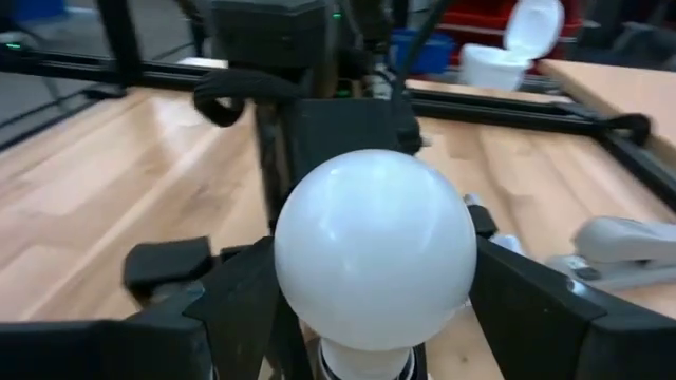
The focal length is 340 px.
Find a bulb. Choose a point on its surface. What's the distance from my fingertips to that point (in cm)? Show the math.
Where the fingertips would meet: pixel (371, 248), depth ≈ 10.9 cm
Bulb: pixel (376, 239), depth ≈ 8.3 cm
Forward = object depth - fingertip depth = 8.3 - 10.9 = -2.6 cm
Right of the fingertips ≈ -0.1 cm
Down from the fingertips ≈ -0.7 cm
Total distance = √(forward² + right² + down²) = √((-2.6)² + (-0.1)² + (-0.7)²) = 2.7 cm
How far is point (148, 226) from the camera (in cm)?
27.5
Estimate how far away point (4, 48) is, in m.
0.517
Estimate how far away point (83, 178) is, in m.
0.319
